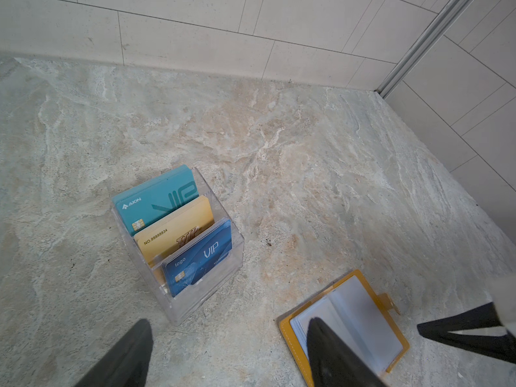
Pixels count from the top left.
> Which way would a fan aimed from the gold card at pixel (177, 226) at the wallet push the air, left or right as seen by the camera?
Right.
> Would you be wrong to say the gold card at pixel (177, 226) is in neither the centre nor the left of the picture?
Yes.
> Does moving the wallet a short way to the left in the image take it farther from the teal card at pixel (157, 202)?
No.
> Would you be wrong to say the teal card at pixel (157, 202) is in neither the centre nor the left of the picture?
Yes.
